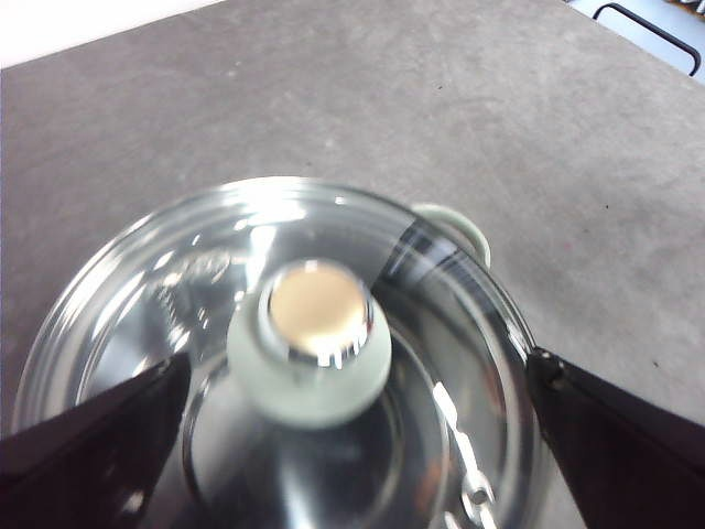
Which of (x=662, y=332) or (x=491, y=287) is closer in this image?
(x=491, y=287)

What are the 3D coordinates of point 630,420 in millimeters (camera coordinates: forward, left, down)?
(92, -49, 28)

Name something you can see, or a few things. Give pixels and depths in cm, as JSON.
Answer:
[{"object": "lid", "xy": [277, 365], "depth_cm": 20.3}]

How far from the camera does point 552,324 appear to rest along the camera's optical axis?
1.478ft

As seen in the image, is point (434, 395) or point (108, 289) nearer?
point (108, 289)

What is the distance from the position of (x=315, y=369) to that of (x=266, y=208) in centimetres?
14.1

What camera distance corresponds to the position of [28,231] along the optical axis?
425 mm

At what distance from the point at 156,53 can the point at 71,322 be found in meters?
0.46

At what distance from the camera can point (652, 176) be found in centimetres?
59.4

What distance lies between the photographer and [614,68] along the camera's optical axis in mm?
728

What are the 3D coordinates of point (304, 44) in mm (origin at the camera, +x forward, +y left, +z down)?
(649, 72, -285)

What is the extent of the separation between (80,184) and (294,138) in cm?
21.1

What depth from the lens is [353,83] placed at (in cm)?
61.5

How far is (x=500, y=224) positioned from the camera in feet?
1.69

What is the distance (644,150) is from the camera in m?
0.62

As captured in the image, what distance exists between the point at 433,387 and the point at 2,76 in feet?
1.82

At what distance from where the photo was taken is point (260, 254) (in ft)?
1.01

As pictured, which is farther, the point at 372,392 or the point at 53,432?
the point at 372,392
